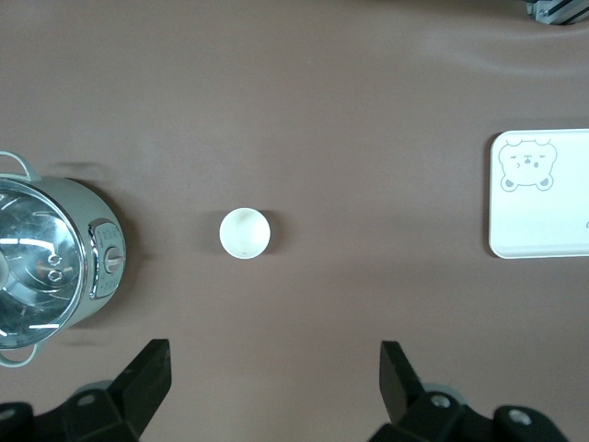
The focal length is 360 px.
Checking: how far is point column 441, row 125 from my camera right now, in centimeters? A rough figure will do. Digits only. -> 61
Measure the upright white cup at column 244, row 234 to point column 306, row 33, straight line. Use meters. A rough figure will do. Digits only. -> 0.35
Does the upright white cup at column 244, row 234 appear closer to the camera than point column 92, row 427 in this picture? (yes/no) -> no
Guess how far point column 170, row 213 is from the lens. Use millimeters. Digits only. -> 619
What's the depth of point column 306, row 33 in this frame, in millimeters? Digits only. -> 595
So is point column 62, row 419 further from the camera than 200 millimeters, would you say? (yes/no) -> no
